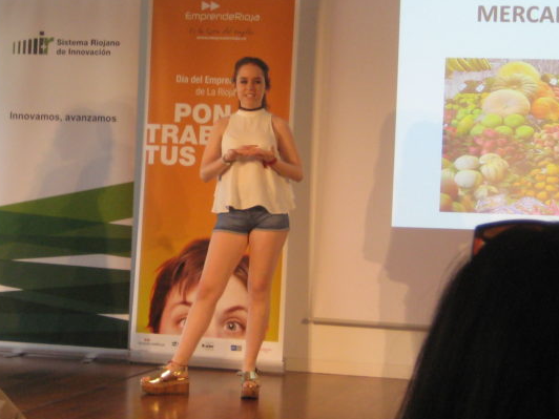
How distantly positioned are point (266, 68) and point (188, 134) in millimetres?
1220

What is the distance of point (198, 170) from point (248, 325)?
1.38 m

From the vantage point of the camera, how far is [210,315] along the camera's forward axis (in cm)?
603

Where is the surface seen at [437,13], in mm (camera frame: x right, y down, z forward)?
(986, -1226, 7111)

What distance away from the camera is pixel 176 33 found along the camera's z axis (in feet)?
23.3

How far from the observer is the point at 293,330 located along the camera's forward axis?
7350mm

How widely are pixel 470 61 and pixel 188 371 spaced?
2566mm

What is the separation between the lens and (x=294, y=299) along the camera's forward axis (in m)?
7.34

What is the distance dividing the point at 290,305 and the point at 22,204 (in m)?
1.84

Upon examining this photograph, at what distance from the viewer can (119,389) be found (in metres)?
6.17

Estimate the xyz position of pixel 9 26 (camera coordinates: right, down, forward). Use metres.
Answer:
(-1.76, -1.19, 7.27)

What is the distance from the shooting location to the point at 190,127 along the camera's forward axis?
23.4ft

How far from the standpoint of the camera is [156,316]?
7143mm

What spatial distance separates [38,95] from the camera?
23.8 feet

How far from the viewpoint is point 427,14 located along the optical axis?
280 inches

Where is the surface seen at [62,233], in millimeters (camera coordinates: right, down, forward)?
(-1380, 155, 7178)

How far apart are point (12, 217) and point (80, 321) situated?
0.80 m

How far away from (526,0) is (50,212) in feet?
10.7
